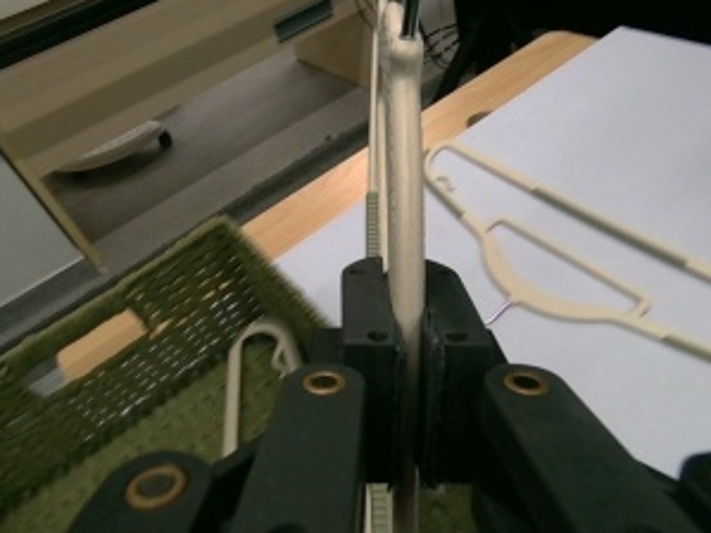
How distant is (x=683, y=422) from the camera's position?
33.9 centimetres

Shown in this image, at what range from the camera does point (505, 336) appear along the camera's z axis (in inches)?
15.97

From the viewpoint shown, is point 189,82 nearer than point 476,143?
No

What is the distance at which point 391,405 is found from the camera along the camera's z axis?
0.080 metres

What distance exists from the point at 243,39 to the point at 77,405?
4.353 ft

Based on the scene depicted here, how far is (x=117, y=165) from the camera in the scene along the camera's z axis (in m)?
1.859

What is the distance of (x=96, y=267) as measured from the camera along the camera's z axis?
1462 millimetres

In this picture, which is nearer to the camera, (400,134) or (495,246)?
(400,134)

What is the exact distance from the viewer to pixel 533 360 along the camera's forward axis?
1.273 feet

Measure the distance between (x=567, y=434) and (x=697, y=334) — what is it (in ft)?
1.278

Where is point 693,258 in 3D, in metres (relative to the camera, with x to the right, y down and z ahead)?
(0.274, -0.007, 0.423)

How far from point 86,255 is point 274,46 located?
81.4 centimetres

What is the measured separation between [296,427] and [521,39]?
1613 mm

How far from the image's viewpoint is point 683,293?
1.328 feet

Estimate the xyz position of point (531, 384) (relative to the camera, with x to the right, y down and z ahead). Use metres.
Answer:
(0.025, 0.017, 0.074)

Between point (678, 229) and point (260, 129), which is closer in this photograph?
point (678, 229)

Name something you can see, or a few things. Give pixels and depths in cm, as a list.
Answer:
- basket (77, 379): 35.7 cm

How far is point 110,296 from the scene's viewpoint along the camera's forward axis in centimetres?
34.2
